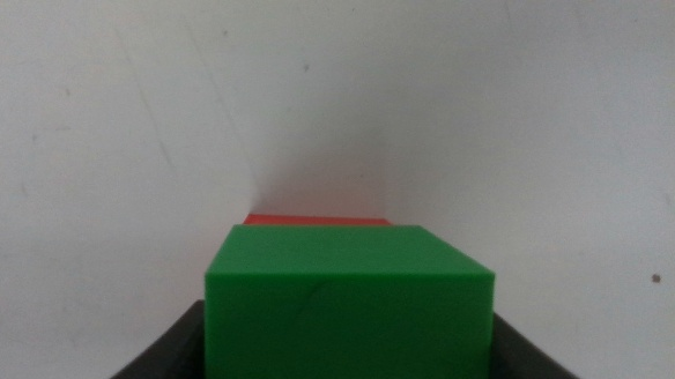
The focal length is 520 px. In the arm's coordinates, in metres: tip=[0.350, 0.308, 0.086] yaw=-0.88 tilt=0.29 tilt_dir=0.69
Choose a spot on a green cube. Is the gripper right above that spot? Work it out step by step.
Green cube: pixel (347, 318)
Where the gripper would land: (334, 346)
Offset right in the image ~ 0.002 m
Offset up in the image ~ 0.013 m
Image right, in the arm's axes = (cos(yaw), sin(yaw)) = (cos(-0.88), sin(-0.88)) = (0.637, -0.771)
Image up, in the arm's axes = (-sin(yaw), cos(yaw)) = (0.771, 0.637)
Move = offset right * image right + offset up * image up = 0.002 * (0.637, -0.771) + 0.013 * (0.771, 0.637) = (0.011, 0.007) m
Goal = tip + move = (0.350, 0.308) + (0.011, 0.007) = (0.361, 0.315) m
Distance to move = sqrt(0.011**2 + 0.007**2) = 0.013 m
Lined up (within 0.02 m)? 0.013 < 0.02, so yes
